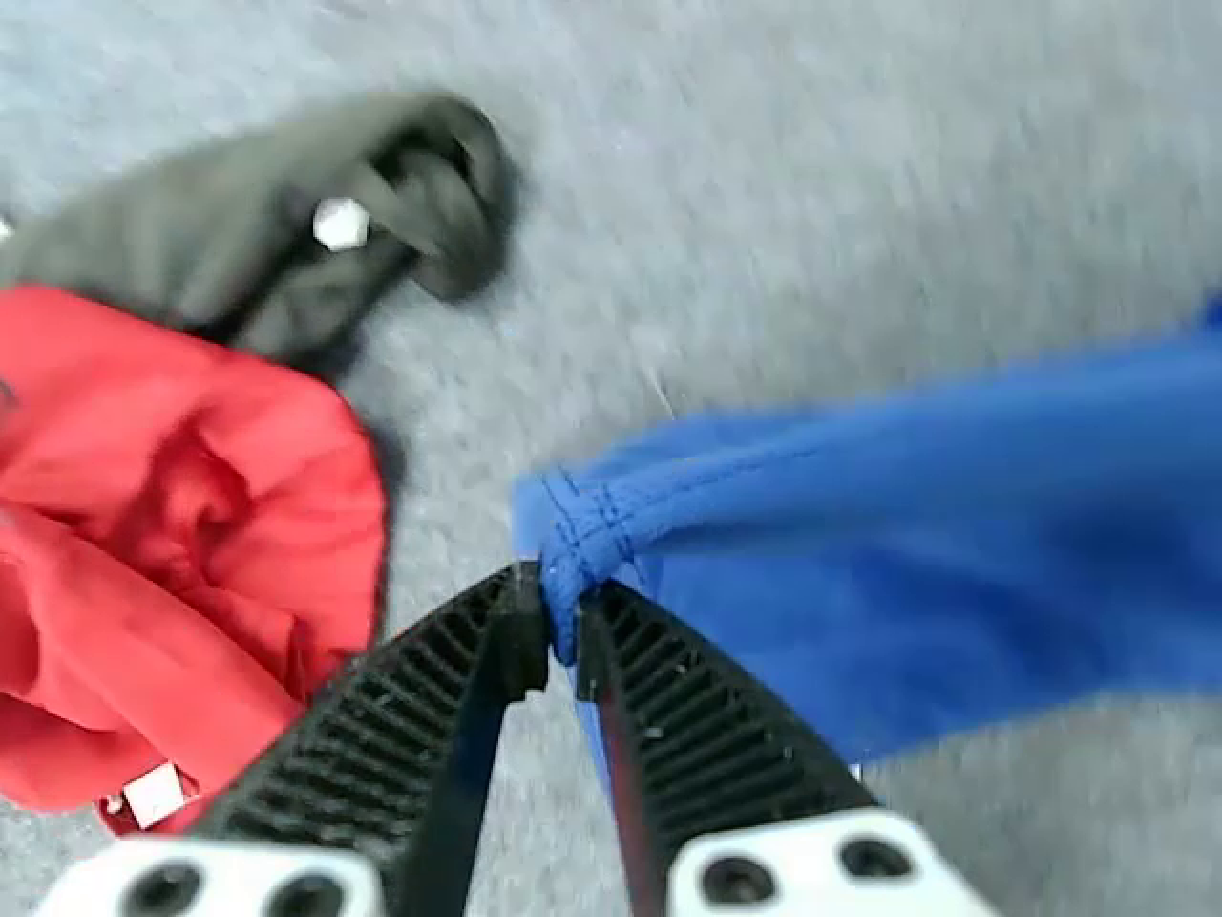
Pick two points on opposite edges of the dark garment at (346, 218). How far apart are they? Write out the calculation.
Actual size ~ 15.7 cm
Opposite edges: (107, 303), (505, 162)
Apparent size = sqrt((505 - 107)**2 + (303 - 162)**2) = 422 px
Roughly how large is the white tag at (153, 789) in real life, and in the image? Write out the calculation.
Actual size ~ 1.6 cm
Opposite edges: (145, 773), (167, 816)
Apparent size = sqrt((167 - 145)**2 + (816 - 773)**2) = 48 px
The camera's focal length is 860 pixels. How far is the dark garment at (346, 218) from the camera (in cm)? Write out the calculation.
Distance from the camera = focal length * actual size / apparent size = 860 * 15.7 / 422 = 32.0 cm
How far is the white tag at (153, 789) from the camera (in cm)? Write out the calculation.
Distance from the camera = focal length * actual size / apparent size = 860 * 1.6 / 48 = 28.7 cm
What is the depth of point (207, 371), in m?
0.304
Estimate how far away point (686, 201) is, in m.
0.306
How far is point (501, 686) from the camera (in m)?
0.117
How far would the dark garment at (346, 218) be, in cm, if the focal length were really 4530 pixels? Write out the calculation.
Distance from the camera = focal length * actual size / apparent size = 4530 * 15.7 / 422 = 168.5 cm
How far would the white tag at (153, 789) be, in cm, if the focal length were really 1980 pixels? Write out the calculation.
Distance from the camera = focal length * actual size / apparent size = 1980 * 1.6 / 48 = 66.0 cm
